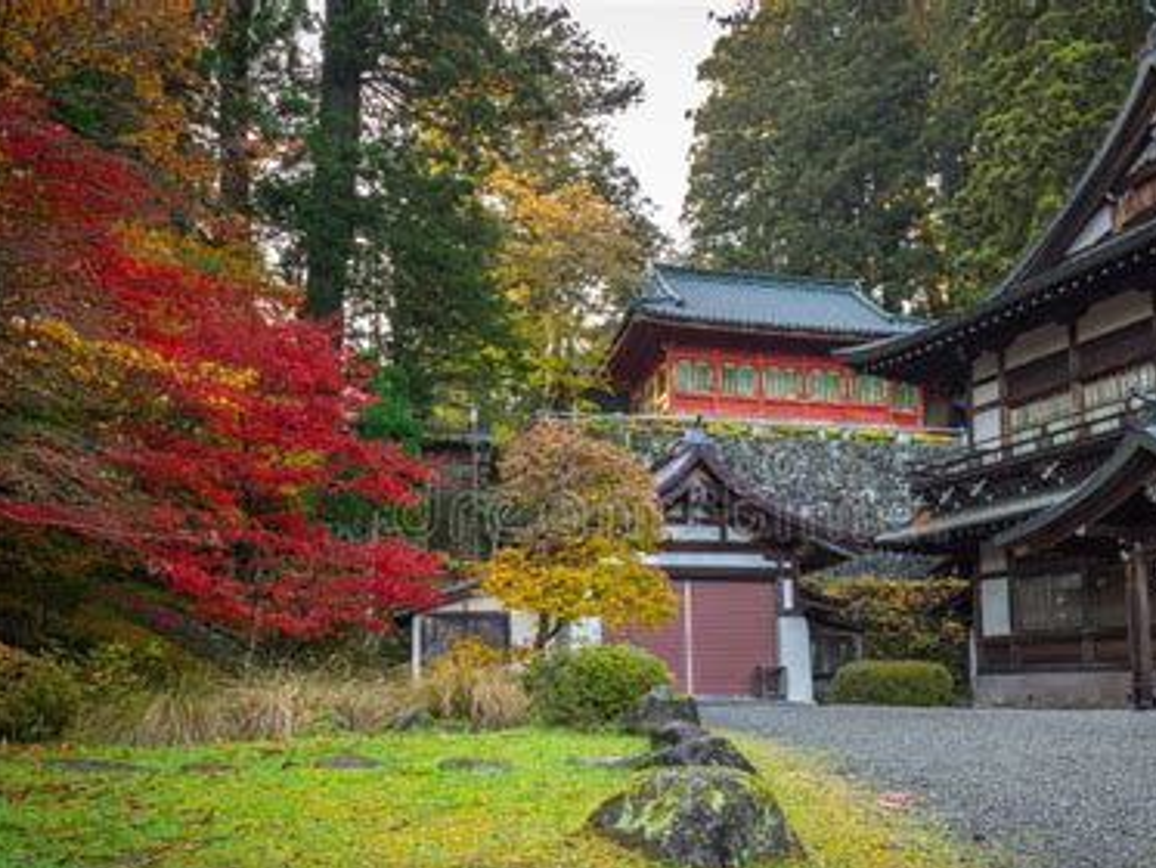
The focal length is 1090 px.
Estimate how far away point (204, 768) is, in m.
7.293
